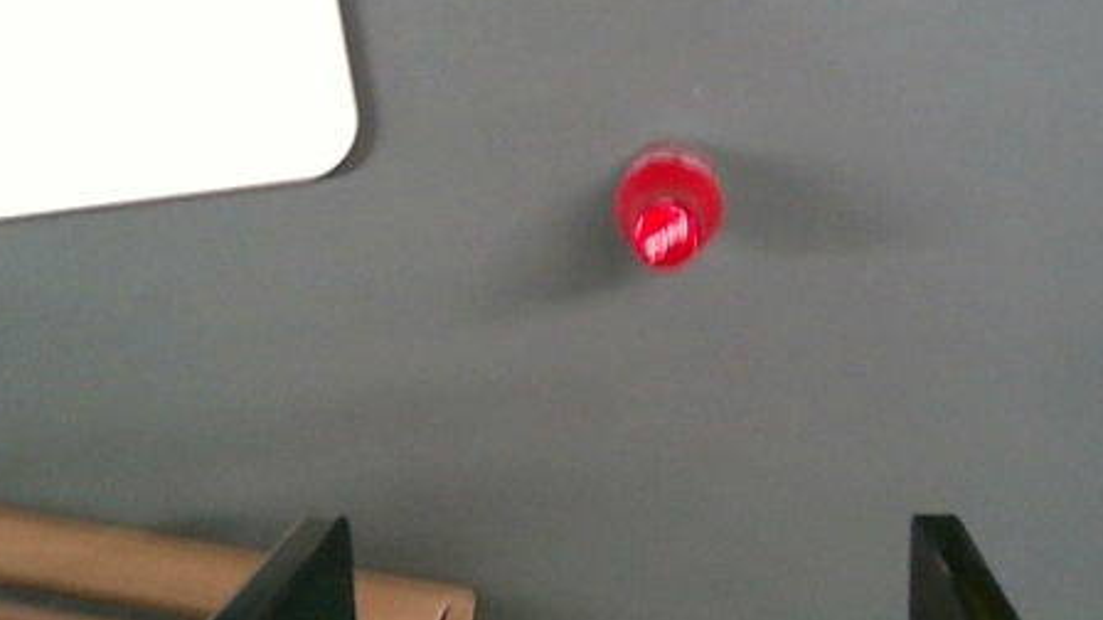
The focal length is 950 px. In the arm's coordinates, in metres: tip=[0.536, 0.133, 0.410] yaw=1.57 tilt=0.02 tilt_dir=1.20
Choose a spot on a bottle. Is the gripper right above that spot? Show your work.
Bottle: pixel (670, 207)
Where the gripper would land: (647, 264)
Offset right in the image ≈ 0.009 m
Offset up in the image ≈ 0.022 m
Image right, in the arm's axes = (cos(yaw), sin(yaw)) = (cos(1.57), sin(1.57)) = (0.001, 1.000)
Image up, in the arm's axes = (-sin(yaw), cos(yaw)) = (-1.000, 0.001)
Move = offset right × image right + offset up × image up = 0.009 × (0.001, 1.000) + 0.022 × (-1.000, 0.001) = (-0.022, 0.009) m
Goal = tip + move = (0.536, 0.133) + (-0.022, 0.009) = (0.514, 0.142) m
Distance to move = √((-0.022)² + 0.009²) = 0.024 m
Lined up (within 0.02 m)? 0.024 ≥ 0.02, so no
